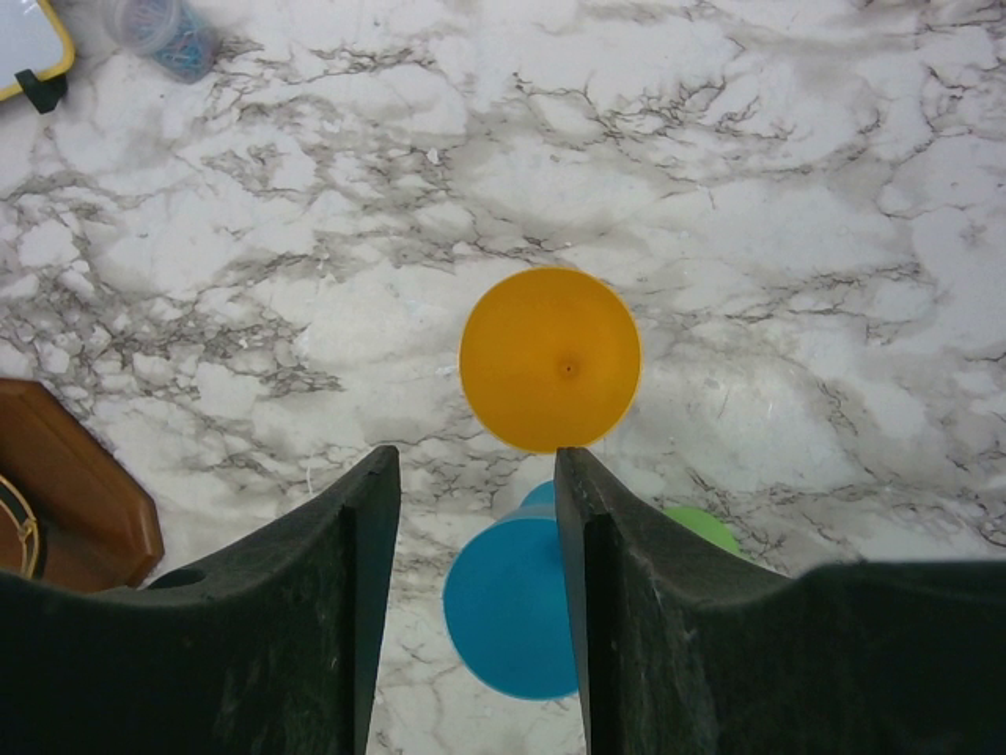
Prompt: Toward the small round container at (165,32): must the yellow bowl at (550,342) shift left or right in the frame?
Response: left

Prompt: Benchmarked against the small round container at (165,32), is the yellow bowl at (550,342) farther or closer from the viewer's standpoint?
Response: closer

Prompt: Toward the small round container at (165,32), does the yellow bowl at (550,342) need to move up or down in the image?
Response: up

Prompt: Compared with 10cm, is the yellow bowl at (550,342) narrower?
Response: yes

